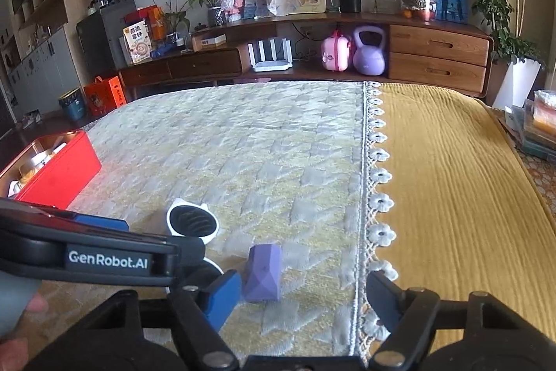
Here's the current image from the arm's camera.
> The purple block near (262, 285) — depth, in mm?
That's 168 mm.
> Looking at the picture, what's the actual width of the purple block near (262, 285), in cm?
2.1 cm wide.
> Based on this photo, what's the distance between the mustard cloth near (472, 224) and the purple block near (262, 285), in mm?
Looks like 165 mm.
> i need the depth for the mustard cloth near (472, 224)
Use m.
Approximately 0.203 m.
